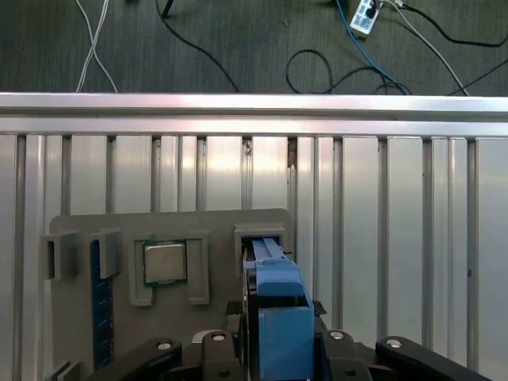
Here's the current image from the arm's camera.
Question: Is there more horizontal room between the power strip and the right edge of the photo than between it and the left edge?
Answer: no

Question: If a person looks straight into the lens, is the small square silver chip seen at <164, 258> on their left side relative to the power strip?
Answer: no

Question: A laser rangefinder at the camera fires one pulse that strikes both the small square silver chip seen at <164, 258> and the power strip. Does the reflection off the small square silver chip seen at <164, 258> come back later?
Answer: no

